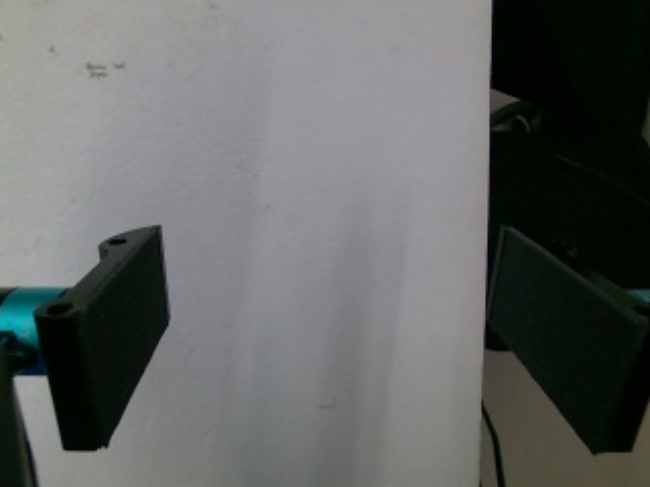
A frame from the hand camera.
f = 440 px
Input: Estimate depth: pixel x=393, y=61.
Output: 183 mm
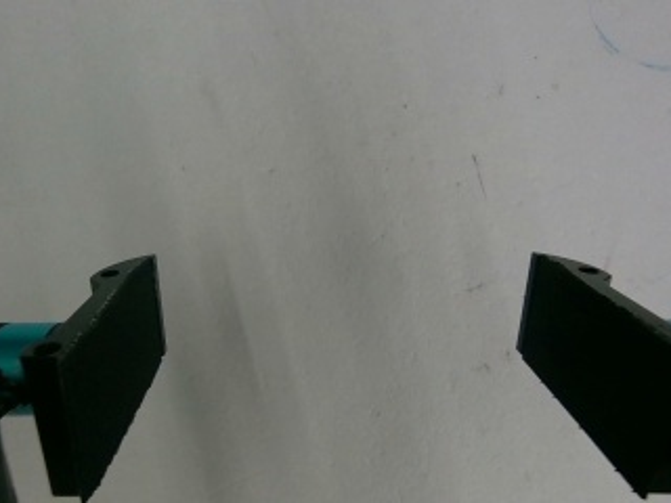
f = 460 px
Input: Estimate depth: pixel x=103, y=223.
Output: 137 mm
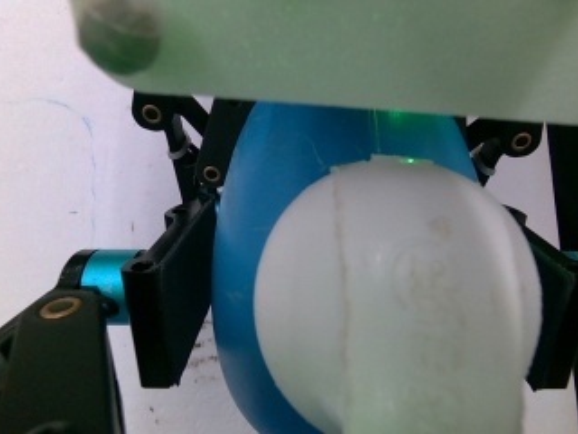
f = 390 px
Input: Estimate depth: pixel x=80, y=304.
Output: 71 mm
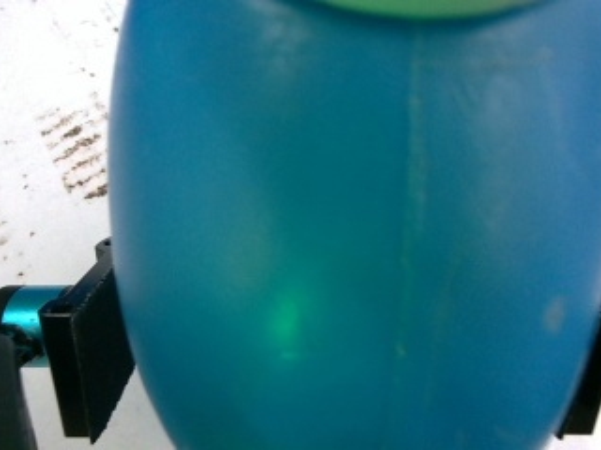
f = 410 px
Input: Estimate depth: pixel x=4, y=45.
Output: 251 mm
